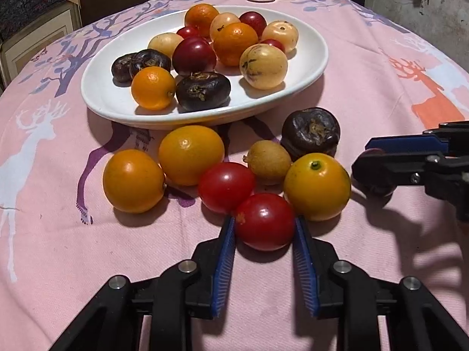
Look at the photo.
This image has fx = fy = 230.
If the centre marker had to be moved to sit on the yellow-orange citrus, should the marker go left or right?
Right.
Scanning the photo bottom row first and moving up, which gets encountered later, the red tomato at (265, 227) or the small brown fruit at (269, 162)?
The small brown fruit.
If something struck the dark wrinkled fruit at (311, 133) on its left as seen in the photo, would the dark wrinkled fruit at (311, 133) move toward the edge or the middle of the frame?
The edge.
